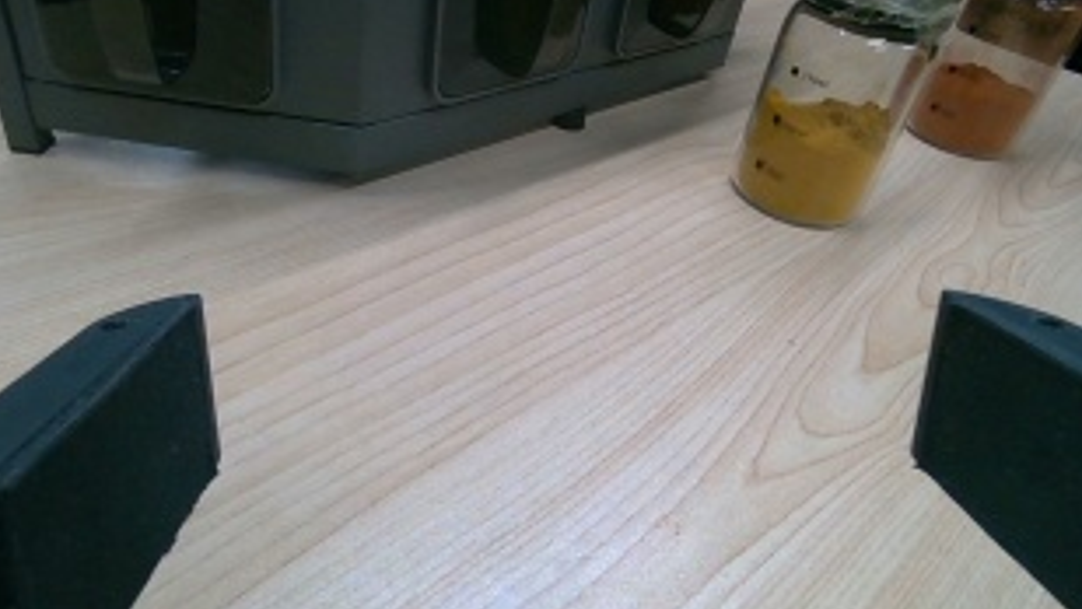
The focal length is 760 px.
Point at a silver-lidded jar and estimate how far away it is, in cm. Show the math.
Pixel: (845, 75)
Edge pixels: (775, 50), (904, 106)
Size in the image = √((904 - 775)² + (106 - 50)²) = 141 px
True size ≈ 5.4 cm
Distance = focal length · true size / size in the image = 760 · 5.4 / 141 = 29.1 cm
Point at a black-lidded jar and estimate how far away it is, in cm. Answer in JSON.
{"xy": [1010, 43], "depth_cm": 36.6}
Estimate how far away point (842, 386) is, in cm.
24.5
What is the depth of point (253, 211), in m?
0.29
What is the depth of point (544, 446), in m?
0.21
